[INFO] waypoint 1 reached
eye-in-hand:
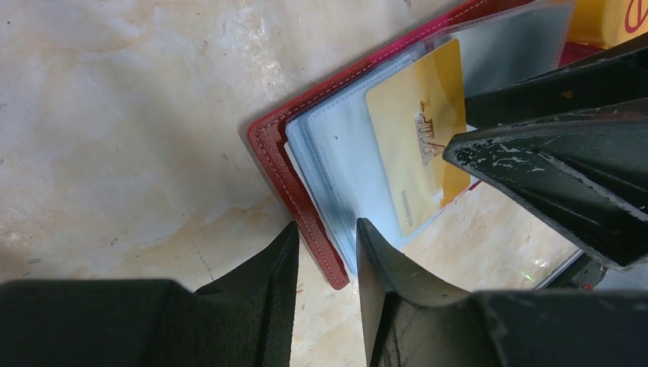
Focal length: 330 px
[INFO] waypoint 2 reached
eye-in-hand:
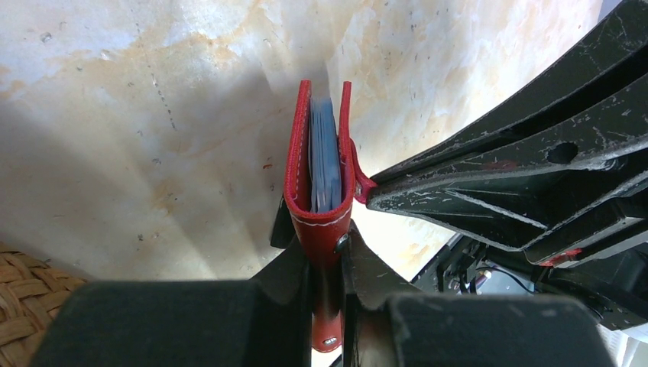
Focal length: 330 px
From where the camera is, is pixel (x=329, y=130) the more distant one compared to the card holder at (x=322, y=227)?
yes
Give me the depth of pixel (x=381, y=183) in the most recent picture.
156 millimeters
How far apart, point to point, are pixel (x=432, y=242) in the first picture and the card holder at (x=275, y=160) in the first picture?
129 millimeters
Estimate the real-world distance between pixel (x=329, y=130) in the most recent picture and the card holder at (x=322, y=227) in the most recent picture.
39 millimeters
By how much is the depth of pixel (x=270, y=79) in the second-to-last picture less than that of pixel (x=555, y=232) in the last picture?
26 millimeters
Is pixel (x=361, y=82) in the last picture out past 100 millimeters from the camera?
yes
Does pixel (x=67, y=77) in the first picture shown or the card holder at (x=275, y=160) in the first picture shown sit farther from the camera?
the card holder at (x=275, y=160) in the first picture shown
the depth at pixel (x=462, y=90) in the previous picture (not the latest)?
156 millimeters
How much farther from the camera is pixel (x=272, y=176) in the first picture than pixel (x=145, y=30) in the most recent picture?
30 millimeters
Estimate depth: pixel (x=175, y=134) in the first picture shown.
112 millimeters
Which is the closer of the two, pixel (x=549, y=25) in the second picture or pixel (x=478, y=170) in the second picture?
pixel (x=478, y=170) in the second picture
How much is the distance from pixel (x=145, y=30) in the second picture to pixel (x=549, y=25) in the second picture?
359 millimeters
